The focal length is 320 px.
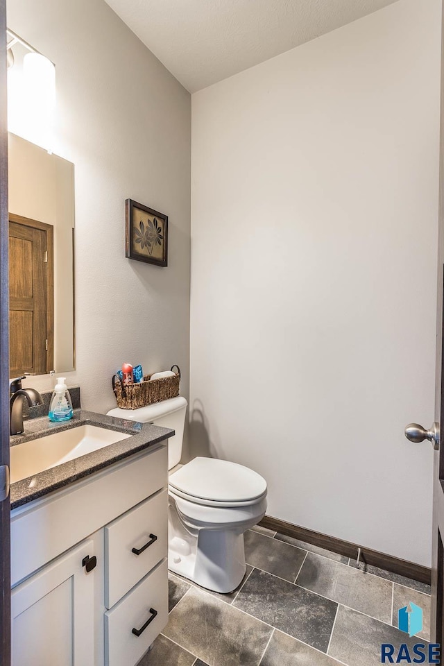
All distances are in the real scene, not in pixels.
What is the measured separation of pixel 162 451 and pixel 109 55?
181 cm

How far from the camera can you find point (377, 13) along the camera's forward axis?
5.08 ft

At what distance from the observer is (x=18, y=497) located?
2.31 ft

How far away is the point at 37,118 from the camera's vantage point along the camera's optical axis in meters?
1.20

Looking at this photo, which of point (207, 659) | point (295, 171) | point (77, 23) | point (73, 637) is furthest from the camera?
point (295, 171)

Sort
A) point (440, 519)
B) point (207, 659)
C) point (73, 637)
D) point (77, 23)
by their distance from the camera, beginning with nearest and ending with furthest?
1. point (440, 519)
2. point (73, 637)
3. point (207, 659)
4. point (77, 23)

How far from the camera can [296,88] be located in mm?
1767

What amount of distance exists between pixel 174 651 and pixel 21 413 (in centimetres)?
104

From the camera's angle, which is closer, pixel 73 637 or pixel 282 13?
pixel 73 637

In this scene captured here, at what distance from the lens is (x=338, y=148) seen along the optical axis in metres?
1.66

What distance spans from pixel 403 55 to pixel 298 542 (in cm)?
252

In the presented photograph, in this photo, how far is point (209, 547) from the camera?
1466mm

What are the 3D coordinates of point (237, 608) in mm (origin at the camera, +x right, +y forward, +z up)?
(66, 1365, -1172)

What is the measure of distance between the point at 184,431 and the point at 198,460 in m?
0.45

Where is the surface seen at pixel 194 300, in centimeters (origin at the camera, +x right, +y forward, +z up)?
(-19, 217, 22)

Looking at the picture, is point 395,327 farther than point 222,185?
No

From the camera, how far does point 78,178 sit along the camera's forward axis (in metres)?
1.39

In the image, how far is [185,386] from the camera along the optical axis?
84.7 inches

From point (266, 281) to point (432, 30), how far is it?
134cm

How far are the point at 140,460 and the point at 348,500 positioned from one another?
122cm

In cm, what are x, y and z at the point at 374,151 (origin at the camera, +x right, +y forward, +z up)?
(75, 158, 89)

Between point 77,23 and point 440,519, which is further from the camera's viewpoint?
point 77,23

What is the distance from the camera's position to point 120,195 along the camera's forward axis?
1.60 meters
